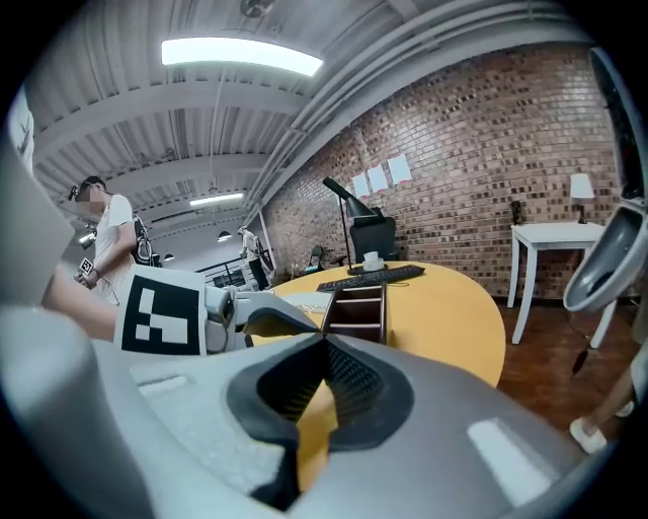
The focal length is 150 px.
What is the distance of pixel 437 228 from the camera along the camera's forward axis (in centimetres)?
137.5

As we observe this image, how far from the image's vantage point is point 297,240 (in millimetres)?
3618

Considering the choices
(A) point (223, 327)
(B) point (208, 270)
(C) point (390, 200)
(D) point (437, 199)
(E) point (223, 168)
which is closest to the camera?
(A) point (223, 327)

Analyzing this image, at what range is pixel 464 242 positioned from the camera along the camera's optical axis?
1.200 metres

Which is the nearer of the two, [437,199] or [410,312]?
[410,312]

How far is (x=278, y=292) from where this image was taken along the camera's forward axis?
783 millimetres

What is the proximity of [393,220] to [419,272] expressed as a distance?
1092 mm

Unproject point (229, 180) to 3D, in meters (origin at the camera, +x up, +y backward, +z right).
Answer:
(1.955, -3.288, -2.453)

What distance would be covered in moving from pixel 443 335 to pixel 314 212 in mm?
2820

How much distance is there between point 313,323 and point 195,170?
343.5cm

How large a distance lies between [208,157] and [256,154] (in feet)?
3.223

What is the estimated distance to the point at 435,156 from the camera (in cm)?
115.4

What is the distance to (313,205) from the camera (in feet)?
9.173

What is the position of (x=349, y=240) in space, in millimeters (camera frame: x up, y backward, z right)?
(267, -2399, 386)

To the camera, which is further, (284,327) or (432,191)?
(432,191)

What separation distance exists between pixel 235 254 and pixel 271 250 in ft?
4.149

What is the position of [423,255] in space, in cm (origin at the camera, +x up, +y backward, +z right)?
(1.8, -157.4, 112.3)

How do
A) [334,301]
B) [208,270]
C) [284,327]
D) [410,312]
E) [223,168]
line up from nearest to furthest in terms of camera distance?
[284,327]
[334,301]
[410,312]
[223,168]
[208,270]

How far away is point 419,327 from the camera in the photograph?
0.941 ft

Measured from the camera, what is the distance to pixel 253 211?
185.42 inches

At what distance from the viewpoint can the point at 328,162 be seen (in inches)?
87.09

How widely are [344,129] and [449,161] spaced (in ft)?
4.839

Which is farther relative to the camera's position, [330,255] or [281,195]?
[281,195]
